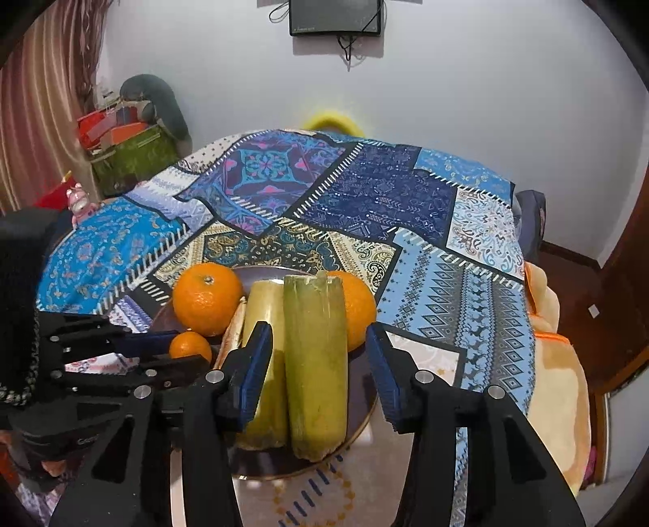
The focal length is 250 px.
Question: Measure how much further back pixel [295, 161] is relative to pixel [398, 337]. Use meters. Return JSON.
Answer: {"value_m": 0.216}

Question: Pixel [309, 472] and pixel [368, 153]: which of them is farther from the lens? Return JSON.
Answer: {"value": "pixel [368, 153]"}

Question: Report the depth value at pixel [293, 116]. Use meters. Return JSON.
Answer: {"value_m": 1.090}

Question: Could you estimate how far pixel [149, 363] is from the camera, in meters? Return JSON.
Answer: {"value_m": 0.121}

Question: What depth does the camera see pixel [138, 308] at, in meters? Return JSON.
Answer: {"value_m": 0.216}

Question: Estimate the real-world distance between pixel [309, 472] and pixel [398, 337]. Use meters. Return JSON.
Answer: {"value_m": 0.135}

